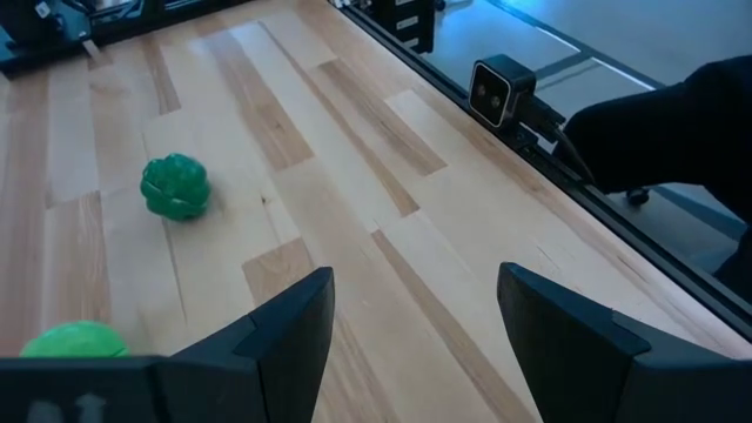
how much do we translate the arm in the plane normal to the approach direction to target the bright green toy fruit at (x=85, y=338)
Left 169 mm, then down 76 mm
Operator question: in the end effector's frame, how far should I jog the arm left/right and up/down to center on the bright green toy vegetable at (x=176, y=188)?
Left 160 mm, then down 21 mm
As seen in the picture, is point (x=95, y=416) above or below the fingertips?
Below
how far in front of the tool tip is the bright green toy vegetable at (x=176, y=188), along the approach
~171 mm
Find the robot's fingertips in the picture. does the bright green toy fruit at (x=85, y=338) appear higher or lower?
Lower
